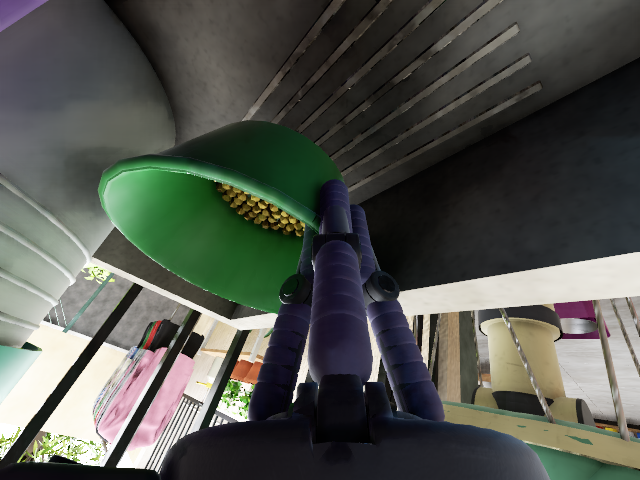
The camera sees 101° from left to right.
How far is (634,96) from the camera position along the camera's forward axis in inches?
4.79

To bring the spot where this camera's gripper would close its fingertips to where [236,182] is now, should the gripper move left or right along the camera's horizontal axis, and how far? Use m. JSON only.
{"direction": "left", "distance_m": 0.040}

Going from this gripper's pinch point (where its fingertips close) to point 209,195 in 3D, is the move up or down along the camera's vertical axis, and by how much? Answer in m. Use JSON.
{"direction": "up", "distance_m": 0.027}

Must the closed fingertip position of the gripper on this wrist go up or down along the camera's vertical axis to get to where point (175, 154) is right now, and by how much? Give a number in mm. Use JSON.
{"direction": "up", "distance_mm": 27}

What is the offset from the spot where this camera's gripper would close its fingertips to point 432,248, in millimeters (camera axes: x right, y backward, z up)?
(62, -29, -16)

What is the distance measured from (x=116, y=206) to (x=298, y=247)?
0.14 meters

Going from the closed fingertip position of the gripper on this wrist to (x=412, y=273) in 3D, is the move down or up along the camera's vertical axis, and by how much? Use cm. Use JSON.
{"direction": "down", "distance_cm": 3.1}

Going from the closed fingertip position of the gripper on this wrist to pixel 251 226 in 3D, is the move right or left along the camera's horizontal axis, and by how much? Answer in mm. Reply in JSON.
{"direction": "left", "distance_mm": 72}

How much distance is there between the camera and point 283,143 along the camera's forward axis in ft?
0.47

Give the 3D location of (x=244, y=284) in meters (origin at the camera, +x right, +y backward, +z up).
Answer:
(-0.068, -0.236, -0.040)

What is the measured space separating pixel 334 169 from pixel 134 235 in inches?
5.57

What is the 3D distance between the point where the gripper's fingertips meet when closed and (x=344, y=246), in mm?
53

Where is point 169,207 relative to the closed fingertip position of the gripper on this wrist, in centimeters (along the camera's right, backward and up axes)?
(-11.7, -5.8, 1.3)

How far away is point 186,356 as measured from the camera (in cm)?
250.4

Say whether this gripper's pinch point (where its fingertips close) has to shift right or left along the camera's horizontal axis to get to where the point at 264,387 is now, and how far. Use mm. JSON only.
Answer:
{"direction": "left", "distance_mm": 26}

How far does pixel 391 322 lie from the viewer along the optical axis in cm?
9.6

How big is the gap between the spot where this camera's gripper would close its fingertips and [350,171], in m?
0.12

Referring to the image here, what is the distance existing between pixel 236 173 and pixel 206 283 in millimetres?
155

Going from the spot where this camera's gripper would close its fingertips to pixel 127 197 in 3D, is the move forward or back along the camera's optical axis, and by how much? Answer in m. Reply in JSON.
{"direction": "forward", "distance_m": 0.020}

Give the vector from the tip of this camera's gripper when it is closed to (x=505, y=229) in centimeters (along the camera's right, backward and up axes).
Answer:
(8.6, 0.0, -0.5)
